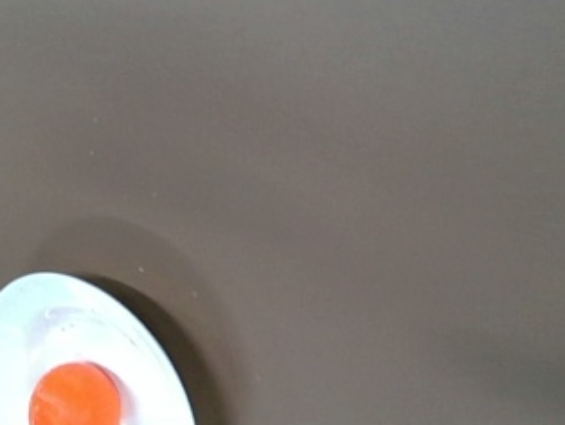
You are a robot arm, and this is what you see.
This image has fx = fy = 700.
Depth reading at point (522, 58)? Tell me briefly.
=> 362 mm.
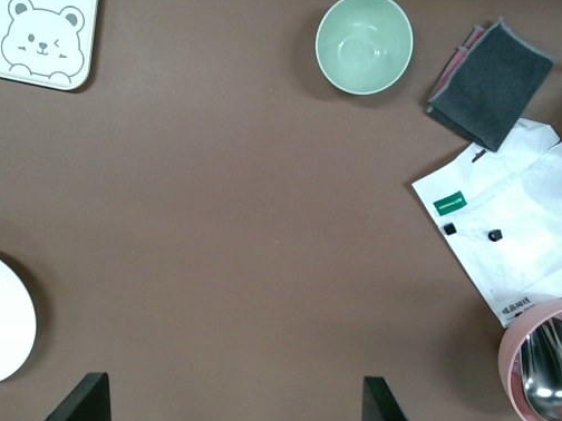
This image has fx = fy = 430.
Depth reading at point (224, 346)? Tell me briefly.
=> 655 mm.
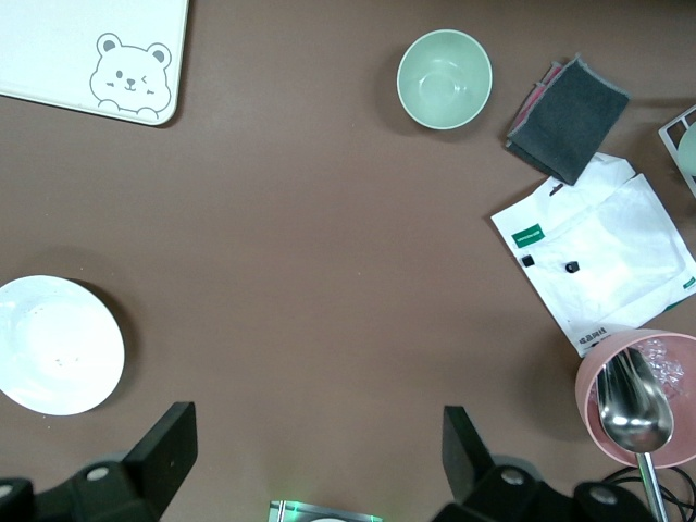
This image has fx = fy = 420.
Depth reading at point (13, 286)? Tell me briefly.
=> 619 mm.
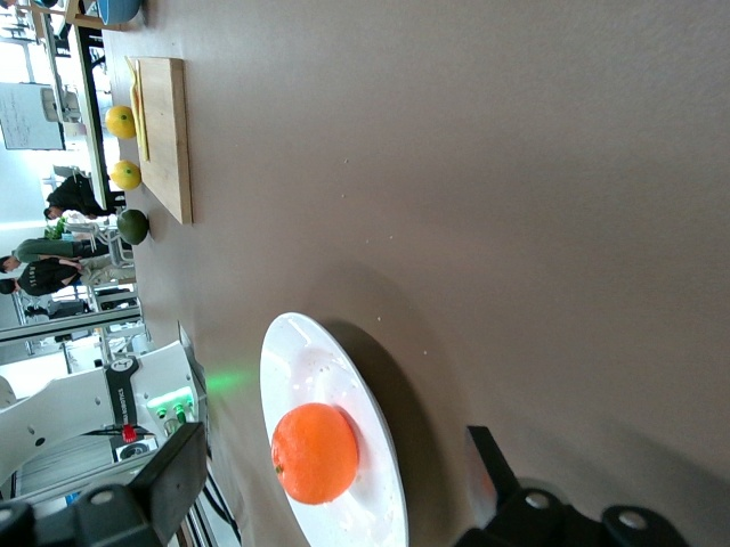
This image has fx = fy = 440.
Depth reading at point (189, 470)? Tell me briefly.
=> 136 mm.
